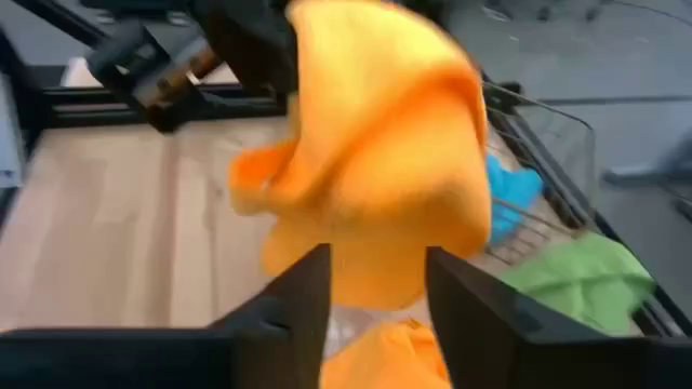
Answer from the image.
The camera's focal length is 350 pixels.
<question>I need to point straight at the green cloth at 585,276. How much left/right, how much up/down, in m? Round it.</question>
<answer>right: 0.25, then down: 0.16</answer>
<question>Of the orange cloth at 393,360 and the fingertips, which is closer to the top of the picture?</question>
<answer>the fingertips</answer>
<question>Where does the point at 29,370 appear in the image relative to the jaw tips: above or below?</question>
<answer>below</answer>
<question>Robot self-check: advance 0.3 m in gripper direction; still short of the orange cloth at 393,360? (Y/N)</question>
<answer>N</answer>
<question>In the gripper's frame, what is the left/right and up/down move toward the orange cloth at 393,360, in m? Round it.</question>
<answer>right: 0.03, then down: 0.17</answer>
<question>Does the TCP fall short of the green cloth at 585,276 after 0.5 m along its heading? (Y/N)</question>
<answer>N</answer>
